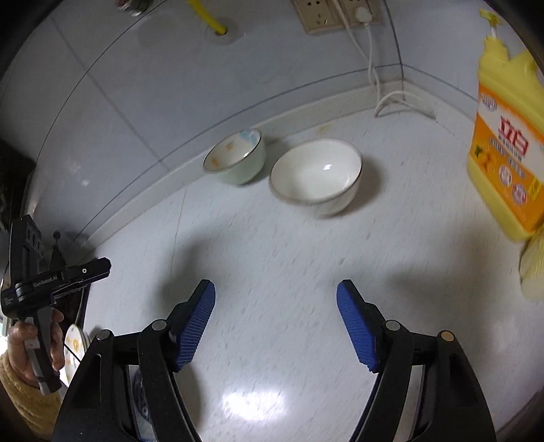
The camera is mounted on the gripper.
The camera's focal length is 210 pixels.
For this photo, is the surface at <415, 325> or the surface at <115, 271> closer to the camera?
the surface at <415, 325>

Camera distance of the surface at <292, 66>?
Around 11.4 inches.

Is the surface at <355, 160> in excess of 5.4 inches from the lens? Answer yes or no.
Yes.

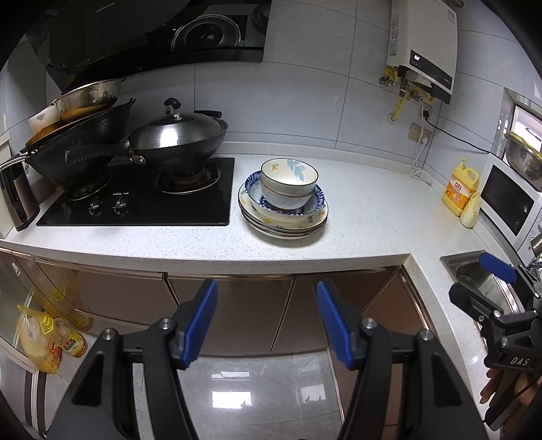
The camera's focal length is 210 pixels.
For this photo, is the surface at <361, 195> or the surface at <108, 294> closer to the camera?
the surface at <108, 294>

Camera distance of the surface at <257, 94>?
Around 26.0 inches.

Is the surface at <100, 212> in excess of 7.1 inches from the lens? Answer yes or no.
Yes.

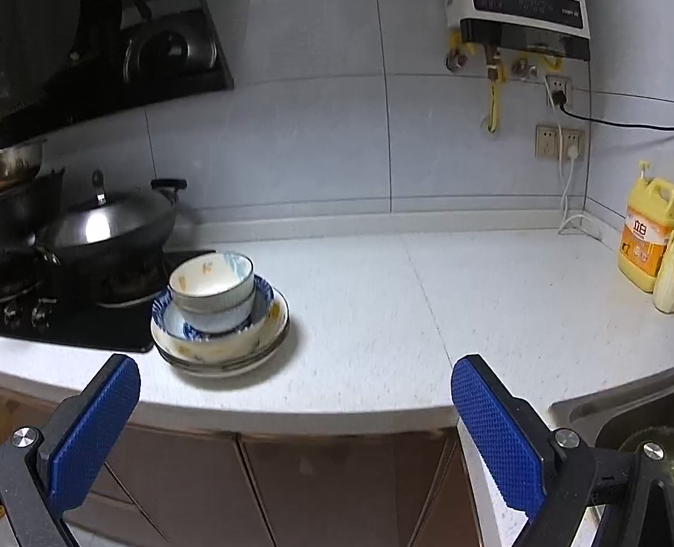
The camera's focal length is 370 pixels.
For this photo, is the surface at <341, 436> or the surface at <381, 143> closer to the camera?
the surface at <341, 436>

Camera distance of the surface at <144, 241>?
Around 23.6 inches.

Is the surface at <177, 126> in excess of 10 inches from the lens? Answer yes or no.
Yes.

